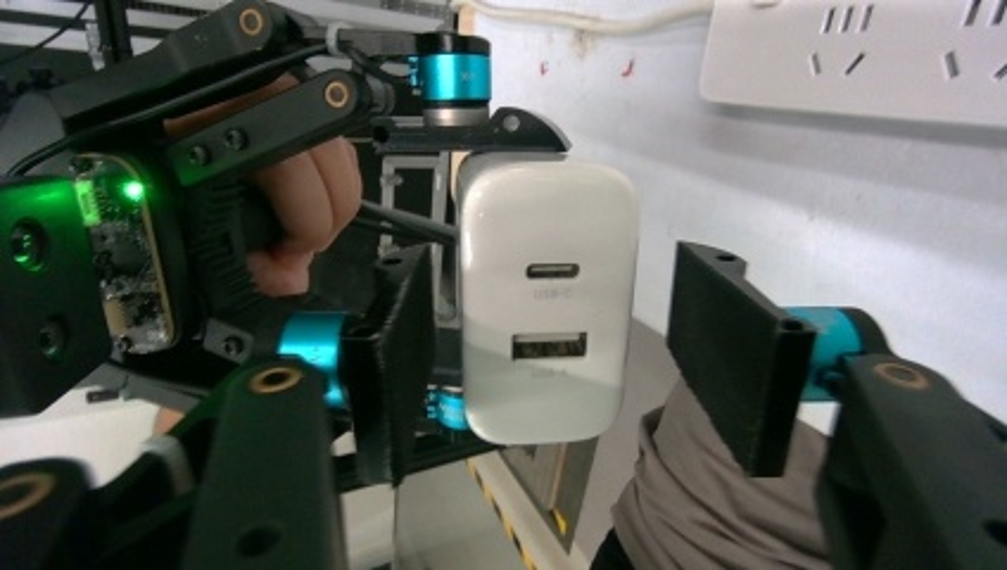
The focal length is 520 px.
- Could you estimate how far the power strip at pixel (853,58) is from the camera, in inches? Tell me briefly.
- Roughly 6.9 inches.
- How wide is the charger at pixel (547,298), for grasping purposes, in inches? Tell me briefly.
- Looks like 1.4 inches.
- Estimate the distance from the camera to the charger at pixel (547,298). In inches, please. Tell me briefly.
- It's about 4.2 inches away.
